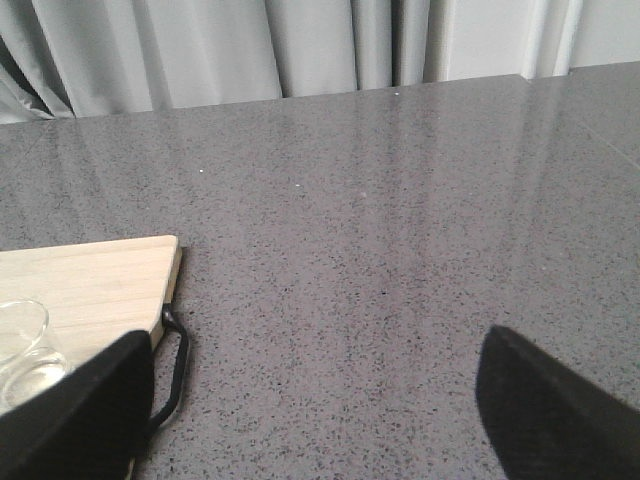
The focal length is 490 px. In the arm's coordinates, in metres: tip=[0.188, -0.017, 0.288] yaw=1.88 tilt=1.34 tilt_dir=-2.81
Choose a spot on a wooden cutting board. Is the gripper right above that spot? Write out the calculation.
Wooden cutting board: at (101, 290)
Spot straight below the gripper: below the image
Error right in the image ≈ -0.182 m
Error up in the image ≈ 0.210 m
Image right, in the arm's axes = (cos(yaw), sin(yaw)) = (cos(1.88), sin(1.88)) = (-0.304, 0.953)
Image up, in the arm's axes = (-sin(yaw), cos(yaw)) = (-0.953, -0.304)
Move = error right × image right + error up × image up = -0.182 × (-0.304, 0.953) + 0.210 × (-0.953, -0.304) = (-0.145, -0.237) m
Goal = tip + move = (0.188, -0.017) + (-0.145, -0.237) = (0.043, -0.254) m
Length of the move = √((-0.145)² + (-0.237)²) = 0.278 m
Lined up (within 0.02 m)? 0.278 ≥ 0.02, so no
